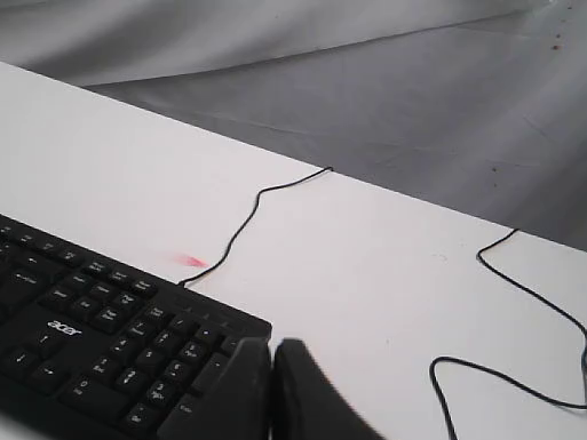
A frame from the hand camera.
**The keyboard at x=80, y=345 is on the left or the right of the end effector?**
Left.

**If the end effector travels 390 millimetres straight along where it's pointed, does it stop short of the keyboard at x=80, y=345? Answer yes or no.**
No.

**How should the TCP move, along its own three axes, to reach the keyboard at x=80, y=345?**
Left: 110 millimetres, down: 99 millimetres and forward: 200 millimetres.

